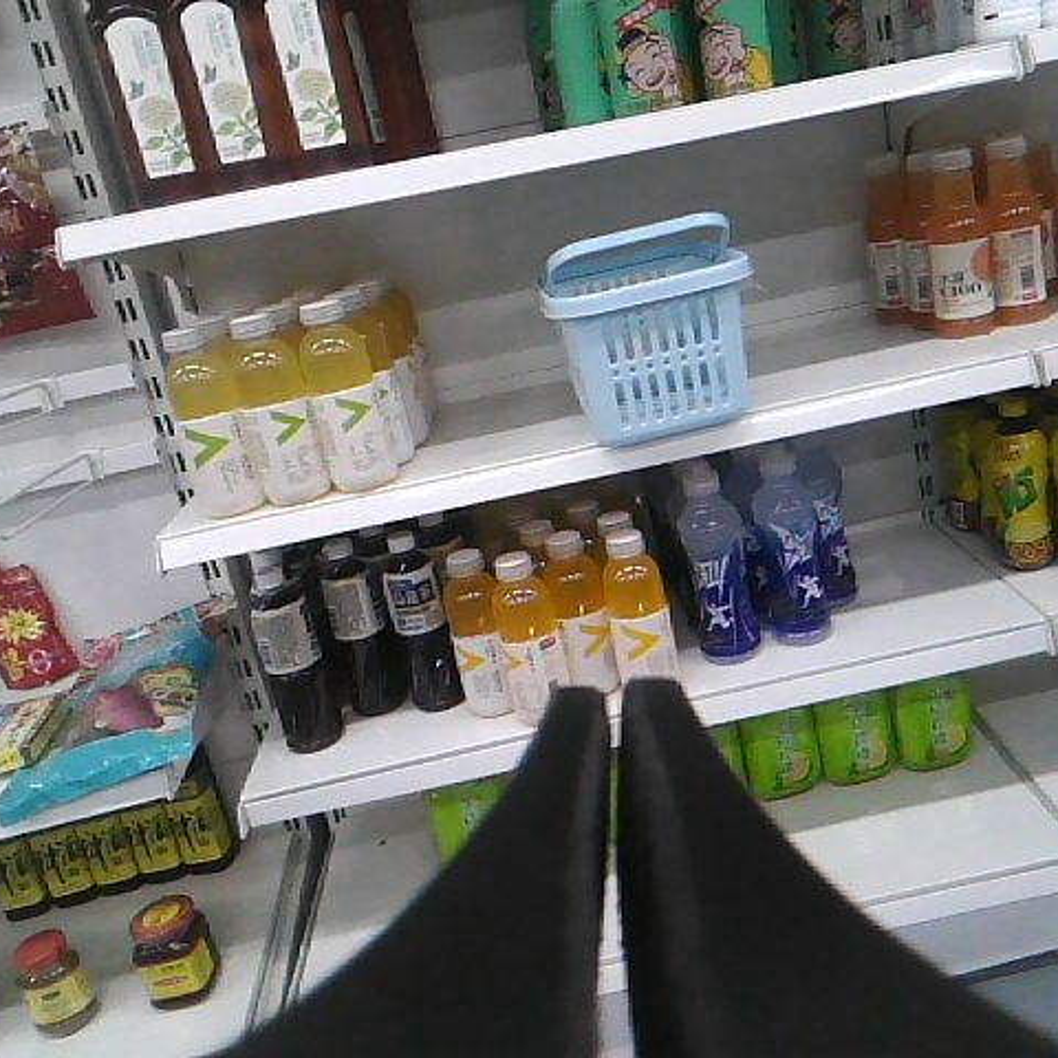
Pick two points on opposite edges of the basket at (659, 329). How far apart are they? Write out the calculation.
Actual size ≈ 16.7 cm
Edges: (567, 353), (740, 309)
Size in pixels = √((740 - 567)² + (353 - 309)²) = 179 px
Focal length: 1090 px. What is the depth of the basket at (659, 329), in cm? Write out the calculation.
Distance from the camera = focal length · actual size / size in pixels = 1090 · 16.7 / 179 = 101.7 cm
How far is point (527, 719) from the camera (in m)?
1.166
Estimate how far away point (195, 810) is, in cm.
145.4
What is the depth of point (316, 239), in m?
1.326
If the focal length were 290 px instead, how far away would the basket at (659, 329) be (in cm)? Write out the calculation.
Distance from the camera = focal length · actual size / size in pixels = 290 · 16.7 / 179 = 27.1 cm
